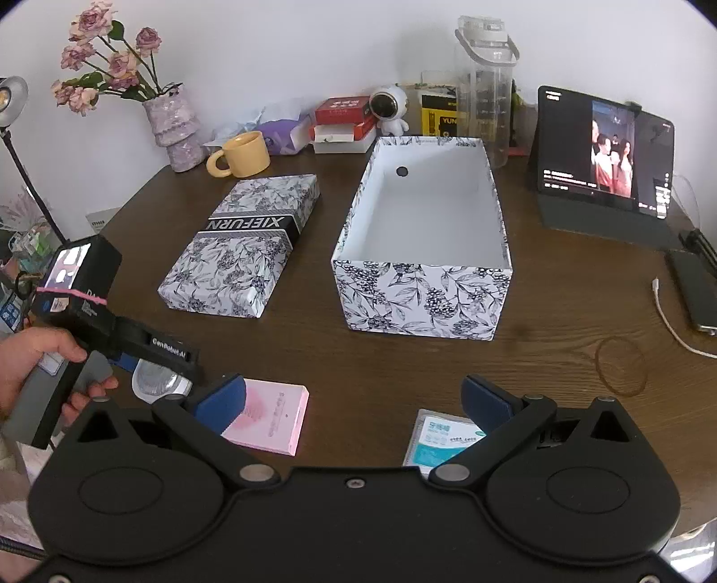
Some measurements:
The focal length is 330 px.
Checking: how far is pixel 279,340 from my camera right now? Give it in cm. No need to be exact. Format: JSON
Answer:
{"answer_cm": 36}
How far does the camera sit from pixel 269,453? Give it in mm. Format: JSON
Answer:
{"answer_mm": 275}
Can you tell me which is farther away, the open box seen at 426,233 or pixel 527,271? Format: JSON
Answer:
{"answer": "open box seen at 426,233"}
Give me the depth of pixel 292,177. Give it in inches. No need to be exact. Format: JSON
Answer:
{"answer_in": 21}
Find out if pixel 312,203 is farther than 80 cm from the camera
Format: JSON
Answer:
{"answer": false}
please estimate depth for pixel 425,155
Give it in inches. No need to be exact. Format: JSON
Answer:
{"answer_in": 18}
